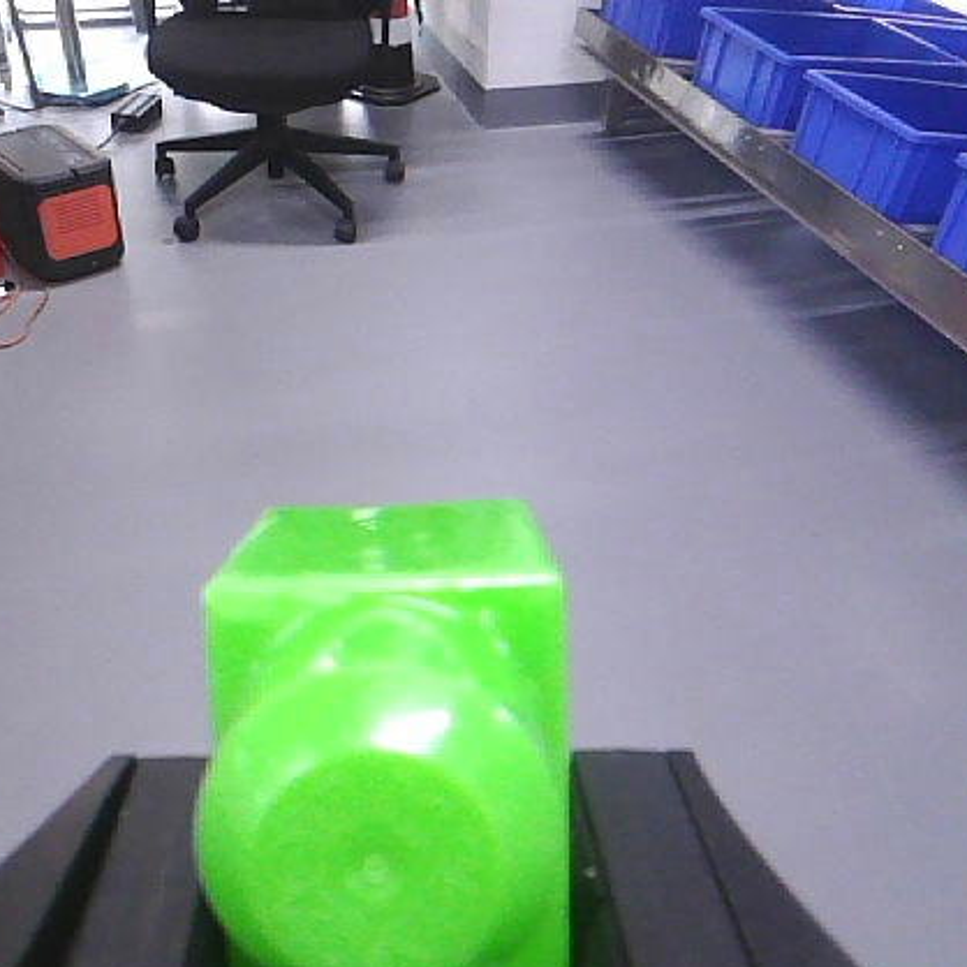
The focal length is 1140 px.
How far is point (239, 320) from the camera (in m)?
2.401
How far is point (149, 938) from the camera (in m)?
0.088
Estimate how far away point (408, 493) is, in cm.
192.6
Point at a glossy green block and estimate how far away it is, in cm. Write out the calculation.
Location: (385, 808)
Endpoints: (200, 806), (567, 806)
Size in the image = 567 - 200 = 367 px
Real size ≈ 2.8 cm
Distance = focal length · real size / size in the image = 1140 · 2.8 / 367 = 8.7 cm
